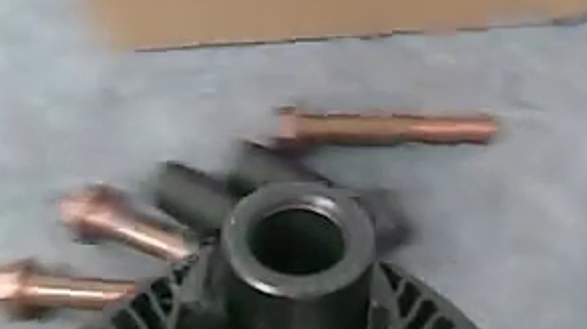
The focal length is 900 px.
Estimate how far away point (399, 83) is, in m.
0.321
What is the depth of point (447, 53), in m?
0.325
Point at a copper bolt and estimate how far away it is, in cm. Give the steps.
Position in the image: (97, 213)
Endpoints: (60, 205), (187, 235)
Size in the image = √((187 - 60)² + (235 - 205)²) = 130 px
Actual size ≈ 4.2 cm
Depth = focal length × actual size / size in the image = 900 × 4.2 / 130 = 29.1 cm
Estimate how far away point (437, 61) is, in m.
0.324
